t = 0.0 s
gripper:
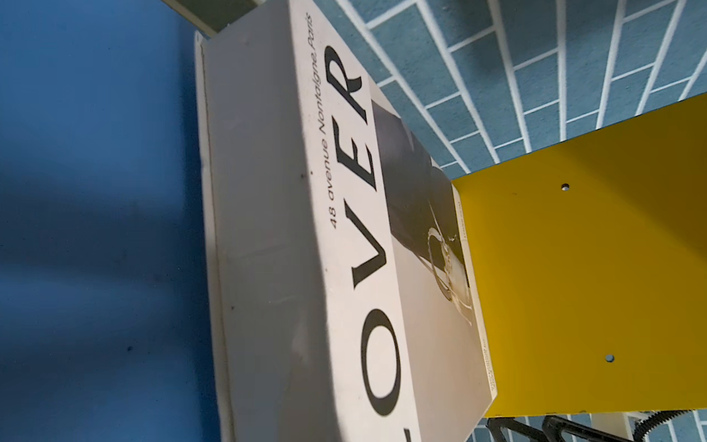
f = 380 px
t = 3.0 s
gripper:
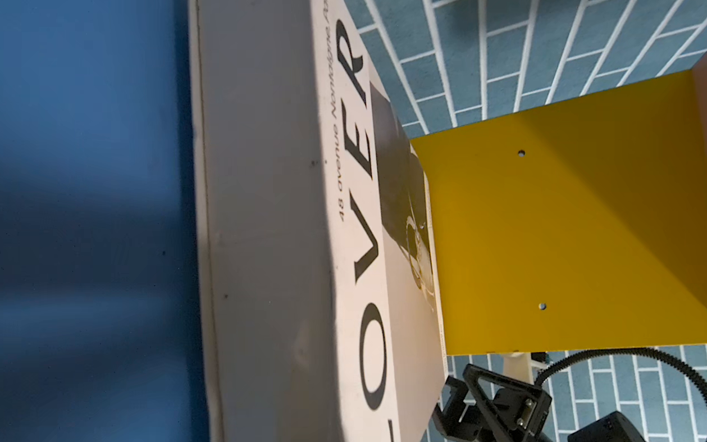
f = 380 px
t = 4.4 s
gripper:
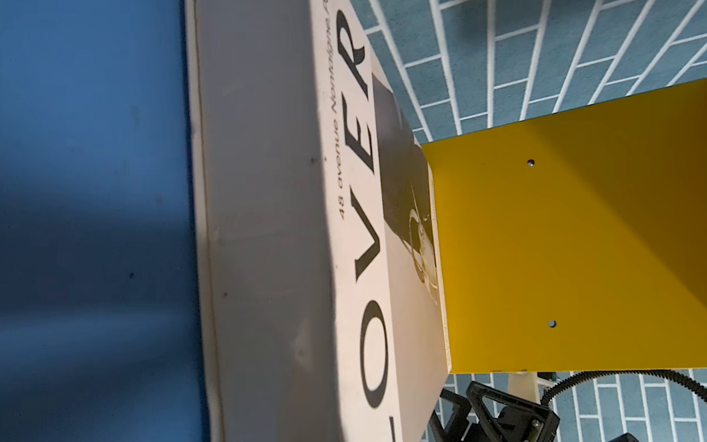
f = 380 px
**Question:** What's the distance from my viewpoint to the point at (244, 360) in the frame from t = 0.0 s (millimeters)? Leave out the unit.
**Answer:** 110

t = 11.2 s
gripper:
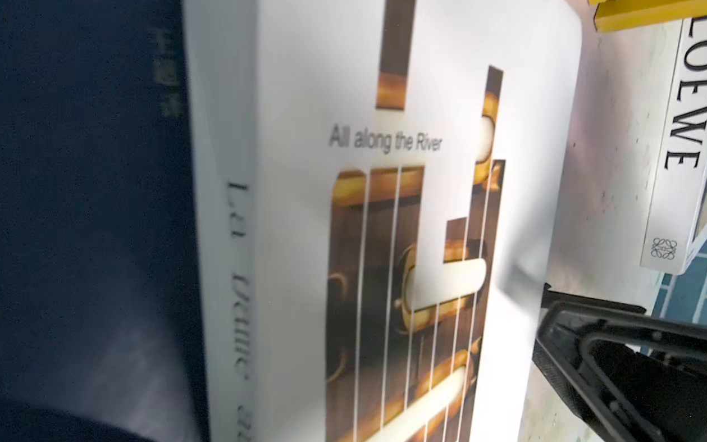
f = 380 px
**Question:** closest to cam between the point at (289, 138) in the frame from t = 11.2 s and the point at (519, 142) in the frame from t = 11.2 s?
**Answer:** point at (289, 138) in the frame from t = 11.2 s

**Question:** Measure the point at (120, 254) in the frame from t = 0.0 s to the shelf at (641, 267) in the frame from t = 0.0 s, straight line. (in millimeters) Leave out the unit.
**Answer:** 331

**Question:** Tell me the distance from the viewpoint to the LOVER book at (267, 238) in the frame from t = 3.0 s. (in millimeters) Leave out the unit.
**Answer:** 108

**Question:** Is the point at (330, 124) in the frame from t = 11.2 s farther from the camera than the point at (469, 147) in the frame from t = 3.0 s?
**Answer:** no

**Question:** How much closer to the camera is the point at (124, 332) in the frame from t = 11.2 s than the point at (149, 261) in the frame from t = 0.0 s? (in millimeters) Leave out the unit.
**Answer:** 36

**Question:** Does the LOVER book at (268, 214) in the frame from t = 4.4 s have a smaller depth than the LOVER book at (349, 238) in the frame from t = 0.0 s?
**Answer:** yes

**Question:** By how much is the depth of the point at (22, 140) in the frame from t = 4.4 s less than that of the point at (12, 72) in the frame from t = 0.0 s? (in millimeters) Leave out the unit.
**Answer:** 24

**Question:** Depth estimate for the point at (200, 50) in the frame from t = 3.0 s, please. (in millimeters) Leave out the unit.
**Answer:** 124

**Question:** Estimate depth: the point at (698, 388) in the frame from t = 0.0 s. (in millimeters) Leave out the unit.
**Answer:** 252

